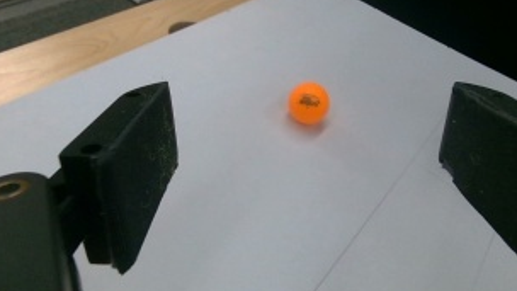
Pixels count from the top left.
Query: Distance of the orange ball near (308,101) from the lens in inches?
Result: 13.5 inches.
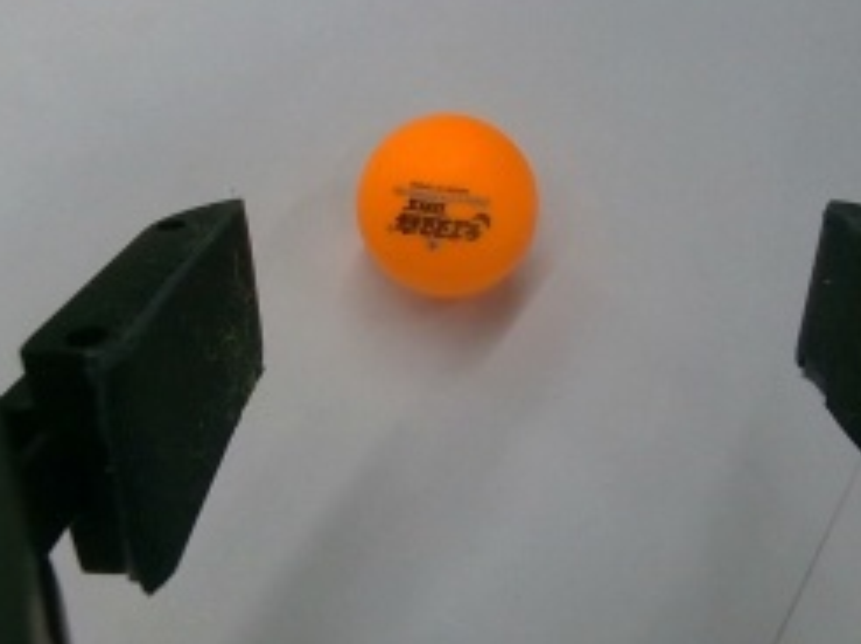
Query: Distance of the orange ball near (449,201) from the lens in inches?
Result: 6.0 inches.
